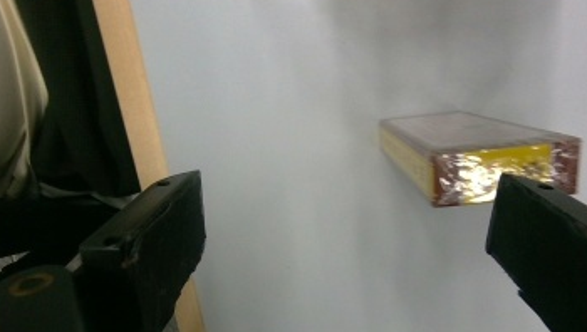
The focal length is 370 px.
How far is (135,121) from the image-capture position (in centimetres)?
27.1

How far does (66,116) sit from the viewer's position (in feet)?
1.068

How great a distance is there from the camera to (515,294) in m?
0.284

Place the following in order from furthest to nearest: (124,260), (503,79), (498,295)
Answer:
(498,295) → (503,79) → (124,260)

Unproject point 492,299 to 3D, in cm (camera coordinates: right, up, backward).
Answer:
(16.3, -10.9, -28.6)

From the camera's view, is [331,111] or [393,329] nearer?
[331,111]

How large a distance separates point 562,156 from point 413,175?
60 mm

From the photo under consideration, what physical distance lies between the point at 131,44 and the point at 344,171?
0.573ft

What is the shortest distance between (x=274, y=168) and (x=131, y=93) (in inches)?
4.53

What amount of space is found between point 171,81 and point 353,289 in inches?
8.32

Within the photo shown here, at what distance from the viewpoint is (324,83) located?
0.845 ft

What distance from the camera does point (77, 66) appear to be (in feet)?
0.999

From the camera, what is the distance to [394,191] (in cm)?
27.2

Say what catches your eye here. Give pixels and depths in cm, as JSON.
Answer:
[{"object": "box", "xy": [480, 155], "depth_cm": 13.9}]

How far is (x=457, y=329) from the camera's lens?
295 mm

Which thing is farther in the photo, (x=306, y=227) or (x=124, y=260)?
(x=306, y=227)

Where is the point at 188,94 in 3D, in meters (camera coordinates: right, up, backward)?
(-0.074, 0.051, -0.264)

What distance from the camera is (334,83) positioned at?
0.843 ft
